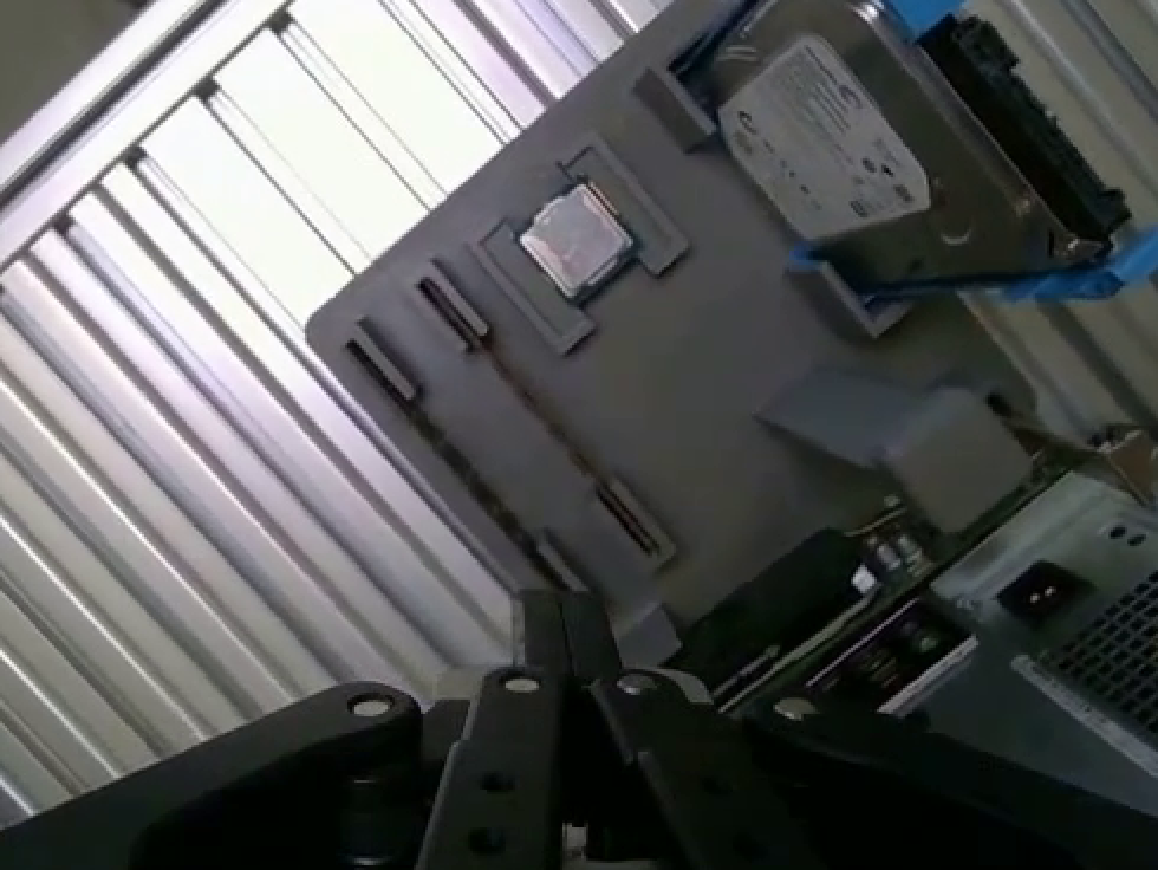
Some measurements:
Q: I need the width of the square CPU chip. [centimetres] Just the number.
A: 3.3
